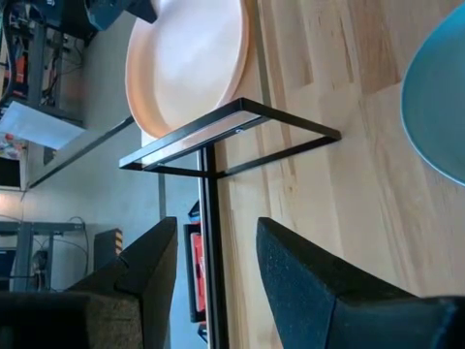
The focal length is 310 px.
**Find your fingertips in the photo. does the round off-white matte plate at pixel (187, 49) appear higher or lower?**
Higher.

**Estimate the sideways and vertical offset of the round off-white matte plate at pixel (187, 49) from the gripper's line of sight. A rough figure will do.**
18 millimetres left; 70 millimetres up.

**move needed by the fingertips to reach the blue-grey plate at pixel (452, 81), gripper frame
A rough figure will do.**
230 millimetres right; 40 millimetres up; 205 millimetres forward.

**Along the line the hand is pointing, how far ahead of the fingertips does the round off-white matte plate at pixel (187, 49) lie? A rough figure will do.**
293 millimetres.

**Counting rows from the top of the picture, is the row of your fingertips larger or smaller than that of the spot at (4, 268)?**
Smaller.

